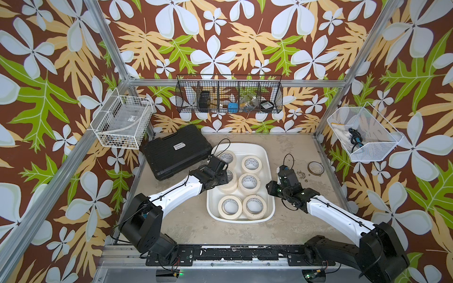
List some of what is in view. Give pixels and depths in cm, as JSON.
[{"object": "white plastic storage tray", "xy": [247, 196], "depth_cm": 86.6}, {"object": "black plastic tool case", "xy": [172, 153], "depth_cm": 105.1}, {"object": "blue box in basket", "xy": [233, 107], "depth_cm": 96.9}]
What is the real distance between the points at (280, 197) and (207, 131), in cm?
73.0
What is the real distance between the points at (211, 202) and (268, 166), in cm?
35.9
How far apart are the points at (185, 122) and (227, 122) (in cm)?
29.2
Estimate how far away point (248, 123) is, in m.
1.21
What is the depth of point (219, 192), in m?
0.95
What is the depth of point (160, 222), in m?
0.44
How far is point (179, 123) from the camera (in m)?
1.21
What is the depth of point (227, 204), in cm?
91.1
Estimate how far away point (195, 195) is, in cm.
60.2
